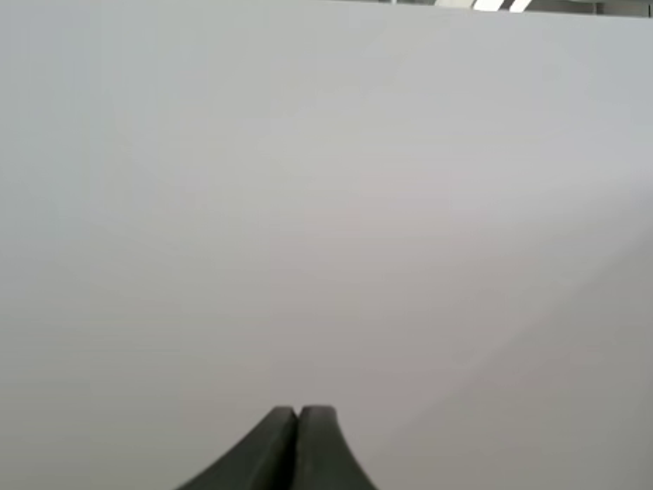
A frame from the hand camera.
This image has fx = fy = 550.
<question>Distance of point 218,210 from the lens in mm? Digits only.</question>
<answer>499</answer>
<question>So is point 372,10 further from the camera than 900 mm, would you say? Yes or no?</question>
<answer>No</answer>
<question>What's the distance from my viewpoint to point 296,204 in mm? Digits only.</question>
<answer>502</answer>
<question>Distance from camera to point 314,49: does it exceed 1100 mm? Yes or no?</question>
<answer>No</answer>
<question>how far away is point 652,102 from the camera in this shot
I need it in mm. Digits only.</question>
<answer>520</answer>
